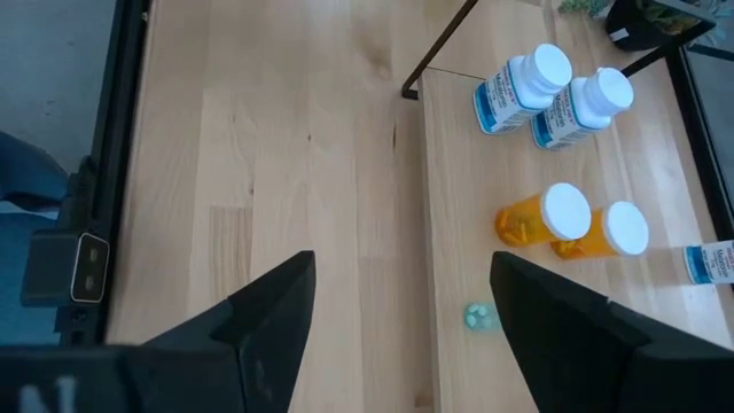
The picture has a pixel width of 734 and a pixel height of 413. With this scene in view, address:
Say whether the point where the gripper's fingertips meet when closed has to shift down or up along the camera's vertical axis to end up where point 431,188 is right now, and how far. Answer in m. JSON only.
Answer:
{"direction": "up", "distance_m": 0.033}

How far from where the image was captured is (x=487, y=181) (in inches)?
13.87

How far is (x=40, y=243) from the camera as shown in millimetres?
221

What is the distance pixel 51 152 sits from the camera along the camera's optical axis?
3.221ft

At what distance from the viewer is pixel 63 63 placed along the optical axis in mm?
1047

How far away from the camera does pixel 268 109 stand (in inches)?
13.78

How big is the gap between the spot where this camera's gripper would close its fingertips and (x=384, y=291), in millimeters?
238

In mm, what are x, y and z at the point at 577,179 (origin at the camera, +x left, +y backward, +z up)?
(-225, -391, 27)

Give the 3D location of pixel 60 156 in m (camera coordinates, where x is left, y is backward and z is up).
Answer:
(0.816, -0.985, 0.129)

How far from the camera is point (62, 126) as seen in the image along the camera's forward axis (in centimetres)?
100.5

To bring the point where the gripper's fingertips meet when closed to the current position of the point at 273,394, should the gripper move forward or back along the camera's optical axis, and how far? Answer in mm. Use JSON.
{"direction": "back", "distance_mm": 36}

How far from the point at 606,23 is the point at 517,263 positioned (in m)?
0.632

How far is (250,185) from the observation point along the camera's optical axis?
0.326 meters

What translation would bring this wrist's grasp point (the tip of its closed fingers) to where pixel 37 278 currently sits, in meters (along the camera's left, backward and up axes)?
(0.202, -0.106, -0.025)

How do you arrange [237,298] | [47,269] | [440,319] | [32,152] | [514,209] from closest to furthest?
[237,298], [47,269], [440,319], [514,209], [32,152]

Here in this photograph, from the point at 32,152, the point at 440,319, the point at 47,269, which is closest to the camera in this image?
the point at 47,269

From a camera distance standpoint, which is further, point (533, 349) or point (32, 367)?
point (533, 349)

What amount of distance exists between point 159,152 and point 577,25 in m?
0.575

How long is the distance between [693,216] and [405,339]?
1.518 feet

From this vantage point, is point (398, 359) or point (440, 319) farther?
point (398, 359)

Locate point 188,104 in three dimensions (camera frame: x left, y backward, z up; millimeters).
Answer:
(156, -327, 88)

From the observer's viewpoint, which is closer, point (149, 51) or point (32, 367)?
point (32, 367)

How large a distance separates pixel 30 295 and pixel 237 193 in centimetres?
15.0

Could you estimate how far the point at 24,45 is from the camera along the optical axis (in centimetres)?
102.5

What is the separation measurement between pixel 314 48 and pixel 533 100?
21.9 cm

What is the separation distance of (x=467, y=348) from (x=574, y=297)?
0.829ft

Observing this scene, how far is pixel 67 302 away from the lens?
219 millimetres
